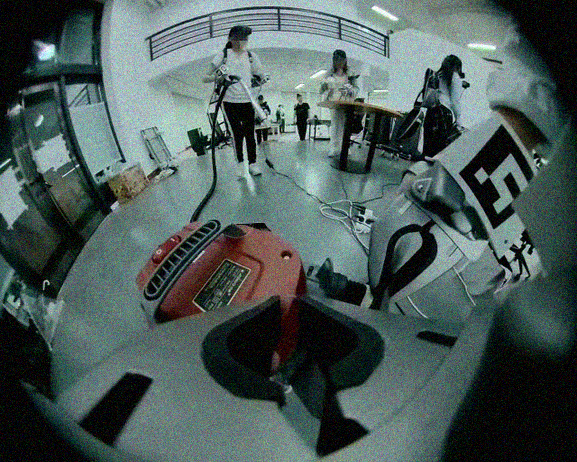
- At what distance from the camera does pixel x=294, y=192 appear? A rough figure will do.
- 1.2 metres.
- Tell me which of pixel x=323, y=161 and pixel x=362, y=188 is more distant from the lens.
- Pixel x=323, y=161.
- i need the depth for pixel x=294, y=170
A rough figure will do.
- 1.6 metres.
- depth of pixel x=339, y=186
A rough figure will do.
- 1.3 metres.
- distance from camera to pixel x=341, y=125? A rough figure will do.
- 1.7 metres.
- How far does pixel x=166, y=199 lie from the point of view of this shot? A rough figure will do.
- 1.3 metres.
